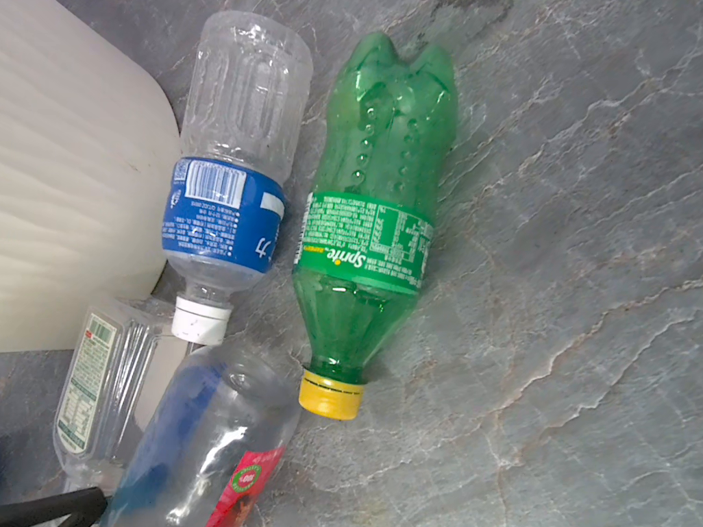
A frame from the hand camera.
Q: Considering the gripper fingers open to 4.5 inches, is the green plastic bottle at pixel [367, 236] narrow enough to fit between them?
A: yep
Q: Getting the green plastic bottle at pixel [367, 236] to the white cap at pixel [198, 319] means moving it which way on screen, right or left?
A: left
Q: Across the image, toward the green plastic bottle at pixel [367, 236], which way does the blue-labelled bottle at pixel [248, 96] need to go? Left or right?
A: right
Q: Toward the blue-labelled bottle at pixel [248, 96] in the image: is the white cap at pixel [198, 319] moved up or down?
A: up
